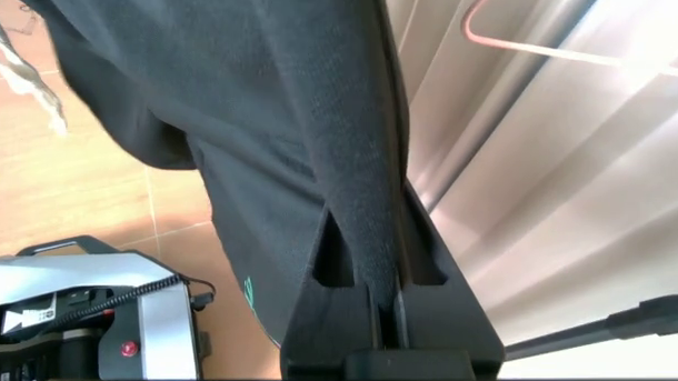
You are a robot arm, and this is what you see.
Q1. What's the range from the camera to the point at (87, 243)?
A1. 83.6 cm

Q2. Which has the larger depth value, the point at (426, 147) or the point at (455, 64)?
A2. the point at (426, 147)

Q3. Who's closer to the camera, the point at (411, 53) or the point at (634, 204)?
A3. the point at (634, 204)

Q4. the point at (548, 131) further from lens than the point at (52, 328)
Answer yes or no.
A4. no

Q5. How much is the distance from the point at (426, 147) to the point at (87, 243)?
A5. 91.9 cm

